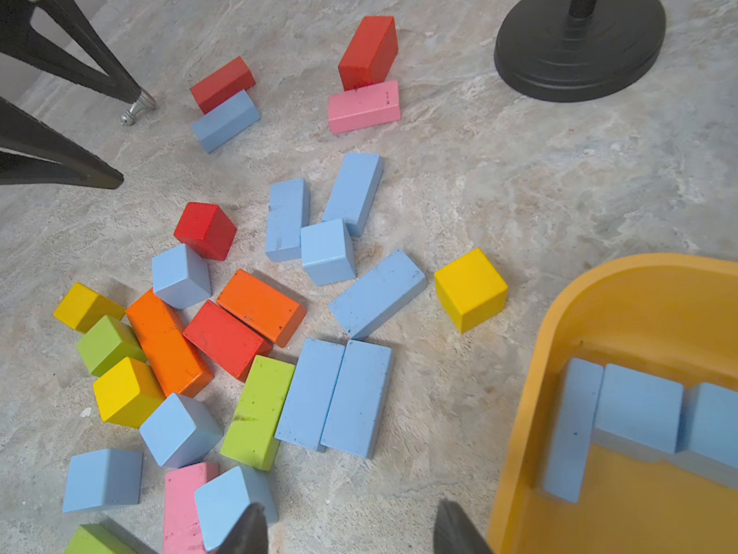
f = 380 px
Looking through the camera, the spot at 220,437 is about 24.3cm away.
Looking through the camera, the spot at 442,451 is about 21.3cm away.
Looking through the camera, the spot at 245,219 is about 32.9cm away.
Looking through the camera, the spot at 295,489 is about 22.1cm away.
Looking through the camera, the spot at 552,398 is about 19.6cm away.
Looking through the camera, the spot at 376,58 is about 33.9cm away.
